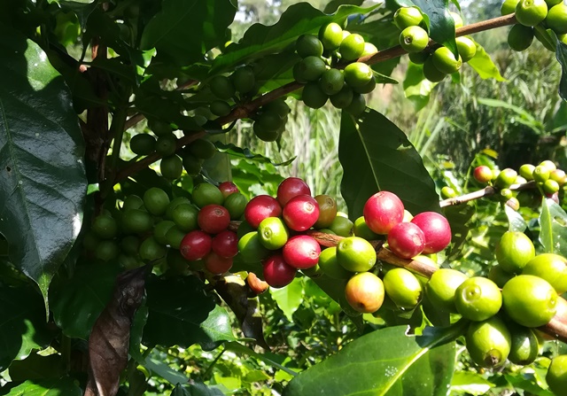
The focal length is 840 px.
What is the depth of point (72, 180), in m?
0.279
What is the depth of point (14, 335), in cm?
30.6
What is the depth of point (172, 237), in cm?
29.9
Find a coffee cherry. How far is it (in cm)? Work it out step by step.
Position in the image: (529, 300)
Edges: (504, 285), (553, 315)
Size in the image = √((553 - 504)² + (315 - 285)²) = 57 px
Actual size ≈ 1.5 cm
Distance = focal length · actual size / size in the image = 840 · 1.5 / 57 = 22.1 cm
